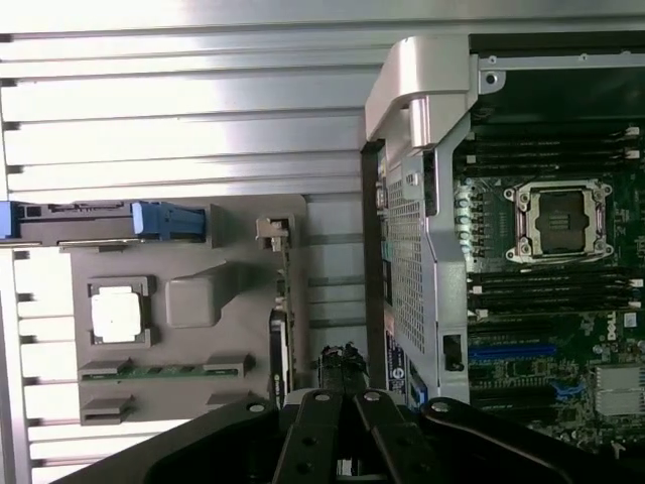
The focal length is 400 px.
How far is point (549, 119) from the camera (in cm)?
35.1
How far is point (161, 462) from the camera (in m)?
0.08
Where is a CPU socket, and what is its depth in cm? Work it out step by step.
Position in the image: (560, 227)
Opposite edges: (557, 182), (560, 261)
Apparent size = sqrt((560 - 557)^2 + (261 - 182)^2) = 79 px
True size: about 7.3 cm
Distance = focal length * true size / apparent size = 400 * 7.3 / 79 = 37.0 cm
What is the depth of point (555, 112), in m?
0.32
